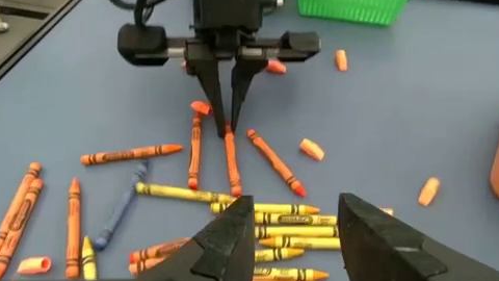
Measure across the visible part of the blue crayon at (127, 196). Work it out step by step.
Real size: about 8.8 cm
Endpoints: (97, 250), (147, 161)
Apparent size = sqrt((147 - 97)^2 + (250 - 161)^2) = 102 px
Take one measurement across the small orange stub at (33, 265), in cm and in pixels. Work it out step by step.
Real size: about 2.3 cm
Endpoints: (18, 267), (50, 264)
Apparent size = sqrt((50 - 18)^2 + (267 - 264)^2) = 32 px
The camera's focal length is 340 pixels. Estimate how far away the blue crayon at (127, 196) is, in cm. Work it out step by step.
Depth = focal length * real size / apparent size = 340 * 8.8 / 102 = 29.3 cm
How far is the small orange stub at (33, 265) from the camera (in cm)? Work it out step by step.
Depth = focal length * real size / apparent size = 340 * 2.3 / 32 = 24.4 cm
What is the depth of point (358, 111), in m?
0.362
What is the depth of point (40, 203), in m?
0.292
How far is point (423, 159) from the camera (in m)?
0.327
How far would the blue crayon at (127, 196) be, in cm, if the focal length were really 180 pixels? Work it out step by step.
Depth = focal length * real size / apparent size = 180 * 8.8 / 102 = 15.5 cm
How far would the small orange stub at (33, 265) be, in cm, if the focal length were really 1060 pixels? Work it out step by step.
Depth = focal length * real size / apparent size = 1060 * 2.3 / 32 = 76.2 cm
